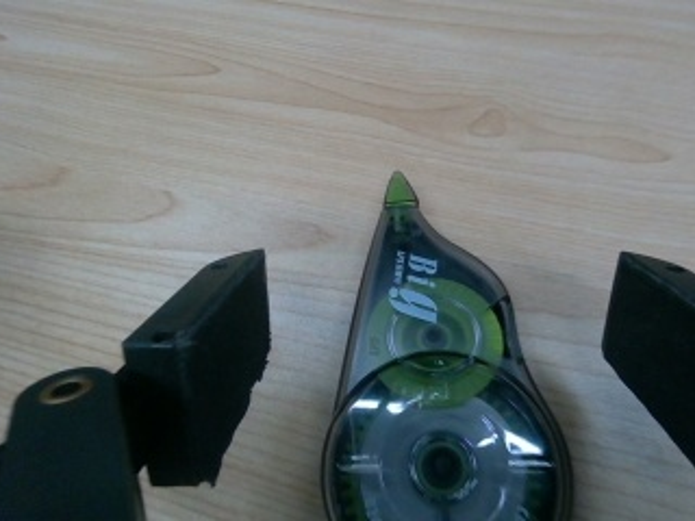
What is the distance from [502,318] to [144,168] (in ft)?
0.409

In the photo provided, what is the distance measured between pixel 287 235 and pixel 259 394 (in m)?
0.047

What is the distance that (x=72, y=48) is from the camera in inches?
7.97

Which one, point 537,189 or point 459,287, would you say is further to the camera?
point 537,189

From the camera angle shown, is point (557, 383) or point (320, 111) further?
point (320, 111)

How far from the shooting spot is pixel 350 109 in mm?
168

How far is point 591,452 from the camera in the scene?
10.1cm

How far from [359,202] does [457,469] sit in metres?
0.082

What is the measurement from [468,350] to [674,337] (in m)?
0.041

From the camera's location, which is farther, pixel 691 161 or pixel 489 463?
pixel 691 161

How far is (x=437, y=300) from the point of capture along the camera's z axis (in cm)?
10.9

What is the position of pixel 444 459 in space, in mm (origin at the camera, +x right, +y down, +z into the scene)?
(19, 39, 91)

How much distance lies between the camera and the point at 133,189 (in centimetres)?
15.7

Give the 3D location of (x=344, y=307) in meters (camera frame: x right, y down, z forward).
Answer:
(-0.001, 0.012, 0.127)

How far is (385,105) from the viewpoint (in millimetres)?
167

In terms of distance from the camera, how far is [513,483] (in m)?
0.087

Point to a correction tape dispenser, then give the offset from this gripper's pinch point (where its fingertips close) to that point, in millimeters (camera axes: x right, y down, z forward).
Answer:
(431,400), offset (-2, 23, -13)

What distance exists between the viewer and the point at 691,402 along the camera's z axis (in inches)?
2.74
